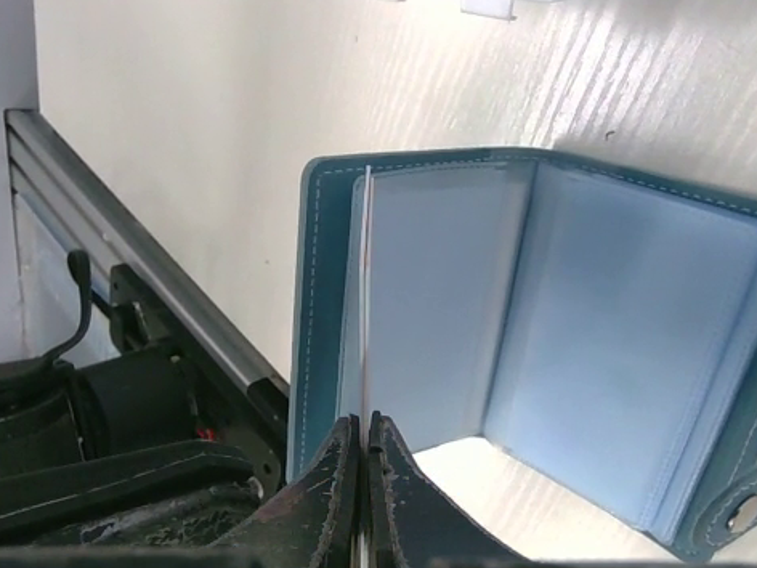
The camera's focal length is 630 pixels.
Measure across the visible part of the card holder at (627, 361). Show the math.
Real span: about 9.7 cm
Opposite edges: (531, 464), (596, 162)
Apparent span = sqrt((596 - 531)^2 + (464 - 162)^2) = 309 px
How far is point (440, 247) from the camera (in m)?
0.169
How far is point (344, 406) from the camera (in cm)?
16.4
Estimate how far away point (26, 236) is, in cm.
56.3
